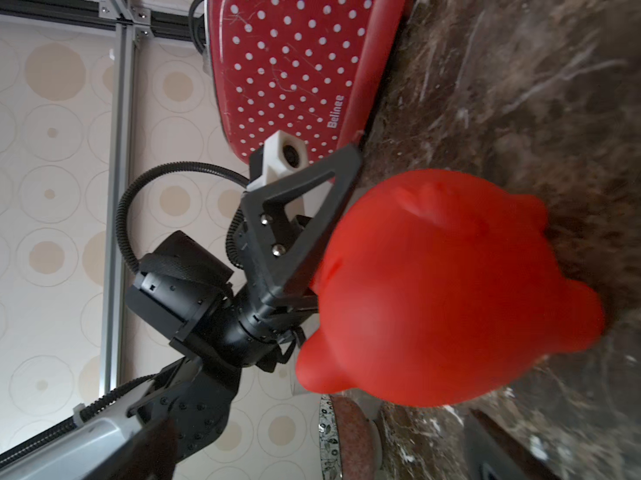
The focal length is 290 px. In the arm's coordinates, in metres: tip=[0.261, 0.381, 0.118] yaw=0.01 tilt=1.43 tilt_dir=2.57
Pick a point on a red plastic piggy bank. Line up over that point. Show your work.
Red plastic piggy bank: pixel (447, 297)
Spot straight below the gripper: (608, 407)
Error right in the image: about 0.009 m, after correcting for the viewing angle (in raw pixels, the point is left of the landing spot)
Error up in the image: about 0.039 m
Image right, in the arm's axes = (cos(yaw), sin(yaw)) = (cos(0.01), sin(0.01)) = (1.000, 0.010)
Image up, in the arm's axes = (-sin(yaw), cos(yaw)) = (-0.010, 1.000)
Move = error right * image right + error up * image up = 0.009 * (1.000, 0.010) + 0.039 * (-0.010, 1.000) = (0.009, 0.039) m
Target = tip + move = (0.261, 0.381) + (0.009, 0.039) = (0.270, 0.420) m
Distance to move = sqrt(0.009^2 + 0.039^2) = 0.040 m
Already lined up (within 0.02 m)? 0.040 >= 0.02, so no
